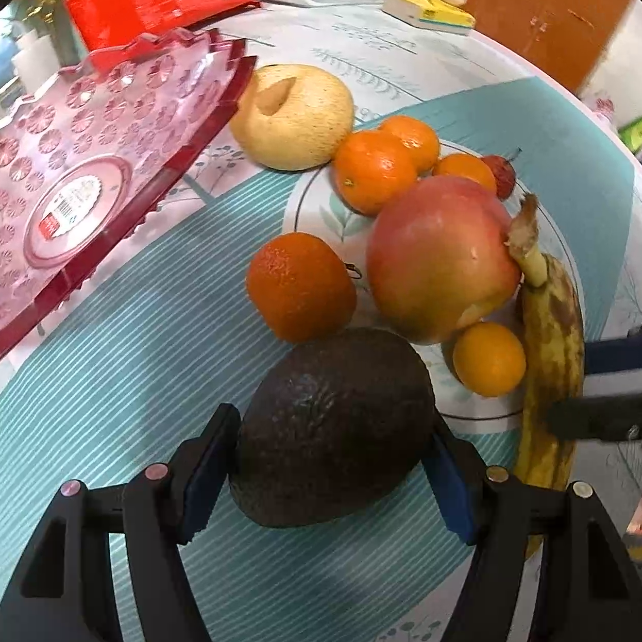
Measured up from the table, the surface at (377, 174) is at 0.038 meters.
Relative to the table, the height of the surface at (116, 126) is 0.020 meters.
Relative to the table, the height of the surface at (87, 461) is 0.000 meters.
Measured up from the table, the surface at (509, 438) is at 0.000 meters.
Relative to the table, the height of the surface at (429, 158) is 0.028 meters.
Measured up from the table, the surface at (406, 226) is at 0.057 meters.
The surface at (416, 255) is 0.054 meters above the table.
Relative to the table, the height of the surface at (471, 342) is 0.026 meters.
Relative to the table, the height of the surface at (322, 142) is 0.038 meters.
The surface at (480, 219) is 0.067 meters above the table.
